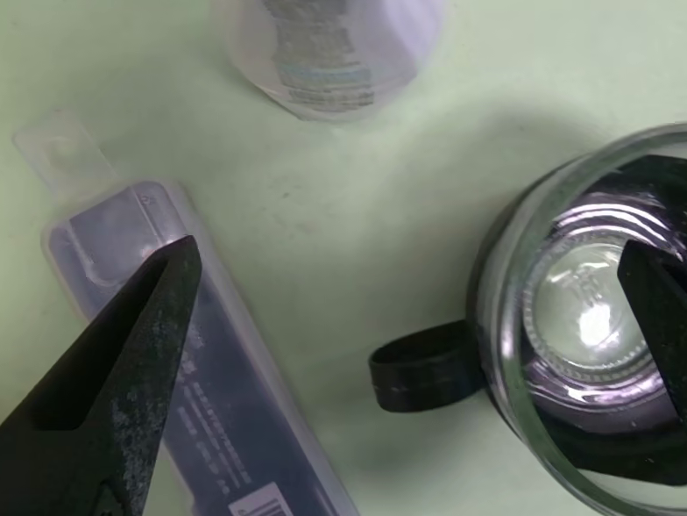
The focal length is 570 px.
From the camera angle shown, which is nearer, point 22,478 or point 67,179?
point 22,478

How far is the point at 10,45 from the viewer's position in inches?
6.02

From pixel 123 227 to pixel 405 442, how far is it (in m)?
0.091

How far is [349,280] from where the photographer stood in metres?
0.151

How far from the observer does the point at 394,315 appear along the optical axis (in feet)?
0.494

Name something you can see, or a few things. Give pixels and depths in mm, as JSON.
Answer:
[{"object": "white bottle", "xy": [331, 34], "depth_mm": 88}, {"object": "black handle", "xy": [423, 367], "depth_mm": 113}, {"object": "case", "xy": [216, 410], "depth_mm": 138}]

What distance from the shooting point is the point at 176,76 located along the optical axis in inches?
5.97

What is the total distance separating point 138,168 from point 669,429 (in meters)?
0.147

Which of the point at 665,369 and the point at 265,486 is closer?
the point at 665,369

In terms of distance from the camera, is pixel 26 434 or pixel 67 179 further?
pixel 67 179

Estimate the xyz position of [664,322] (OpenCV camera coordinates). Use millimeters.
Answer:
(60, 12, 102)

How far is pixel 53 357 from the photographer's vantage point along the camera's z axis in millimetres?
154

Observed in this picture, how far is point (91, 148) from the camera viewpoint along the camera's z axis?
0.153 meters

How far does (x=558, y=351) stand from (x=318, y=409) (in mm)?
67

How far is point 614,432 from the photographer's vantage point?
0.420ft

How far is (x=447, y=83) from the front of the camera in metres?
0.149

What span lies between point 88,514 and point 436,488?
103mm

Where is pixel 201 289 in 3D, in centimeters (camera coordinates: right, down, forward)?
(-3.4, 0.8, 13.9)
